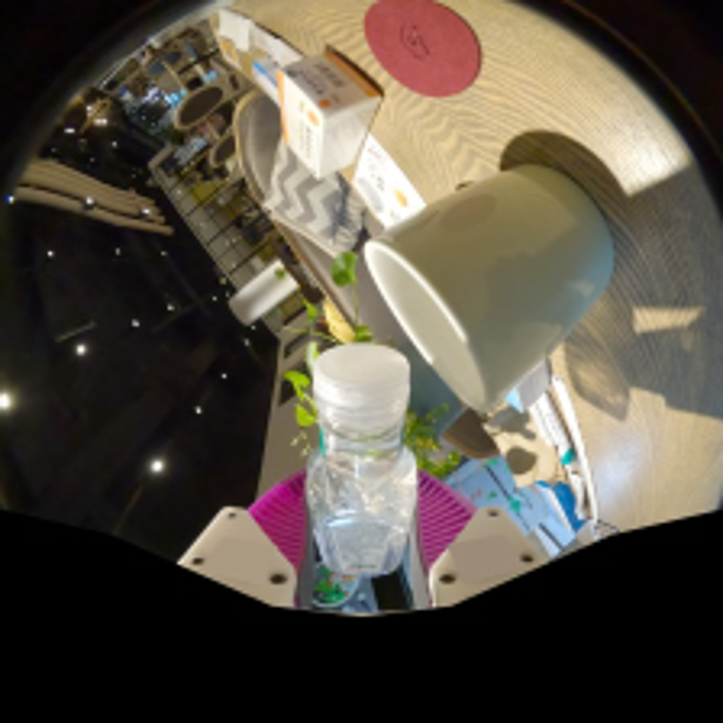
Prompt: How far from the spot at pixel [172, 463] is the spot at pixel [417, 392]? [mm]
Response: About 3198 millimetres, straight-line.

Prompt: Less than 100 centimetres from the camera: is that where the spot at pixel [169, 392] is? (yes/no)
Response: No

